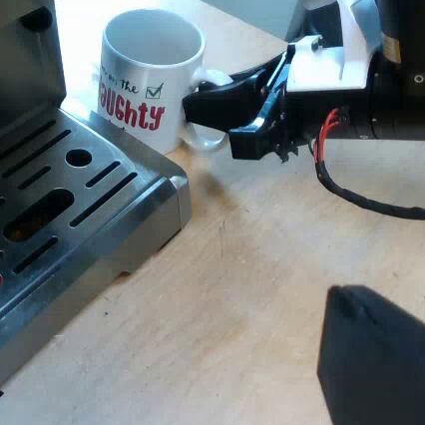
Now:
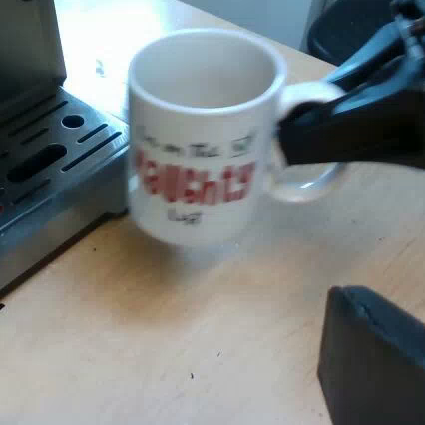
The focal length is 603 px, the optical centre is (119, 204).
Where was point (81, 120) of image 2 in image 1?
[88, 156]
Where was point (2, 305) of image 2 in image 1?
[0, 393]
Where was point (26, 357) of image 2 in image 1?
out of view
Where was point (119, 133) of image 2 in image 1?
[134, 174]
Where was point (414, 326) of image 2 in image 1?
on the gripper
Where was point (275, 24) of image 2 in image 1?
[263, 1]
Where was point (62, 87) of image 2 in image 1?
[61, 110]
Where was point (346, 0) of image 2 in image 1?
out of view
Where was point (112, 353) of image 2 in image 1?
out of view
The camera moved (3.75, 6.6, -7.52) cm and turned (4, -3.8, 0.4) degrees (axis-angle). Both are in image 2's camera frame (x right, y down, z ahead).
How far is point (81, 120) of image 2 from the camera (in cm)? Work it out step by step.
Match in image 1: (88, 156)
Lens distortion: small
Without the rotation = (88, 156) rotated by (-4, 3.8, -0.4) degrees = (128, 198)
Shift in y = 198 - 120 = 78 px
Pixels from centre = 198 - 204 = -6 px
Depth = (focal length * move down - pixels from centre * move ahead) / shift = (603 * 6.6 - (-6) * (-7.52)) / 78 = (3979.8 - 45.12) / 78 = 3934.68 / 78 = 50.4 cm
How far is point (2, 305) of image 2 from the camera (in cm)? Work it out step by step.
Match in image 1: (0, 393)
Lens distortion: small
Without the rotation = (0, 393) rotated by (-4, 3.8, -0.4) degrees = (40, 439)
Shift in y = 439 - 305 = 134 px
Pixels from centre = 439 - 204 = 235 px
Depth = (focal length * move down - pixels from centre * move ahead) / shift = (603 * 6.6 - 235 * (-7.52)) / 134 = (3979.8 - (-1767.2)) / 134 = 5747 / 134 = 42.9 cm
